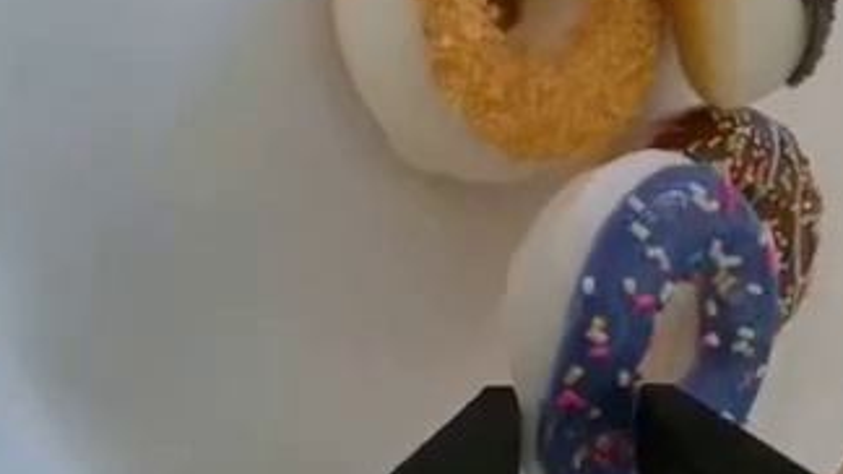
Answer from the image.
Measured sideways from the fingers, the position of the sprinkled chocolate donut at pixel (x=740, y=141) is 3.4 cm to the right.
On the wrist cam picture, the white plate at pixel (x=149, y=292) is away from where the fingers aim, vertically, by 1.6 cm up.
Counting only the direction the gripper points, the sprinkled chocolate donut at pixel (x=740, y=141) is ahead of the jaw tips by 4.3 cm.
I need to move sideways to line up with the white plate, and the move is 5.1 cm to the left.
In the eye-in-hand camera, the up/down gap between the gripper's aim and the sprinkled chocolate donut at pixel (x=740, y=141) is 2.8 cm up.
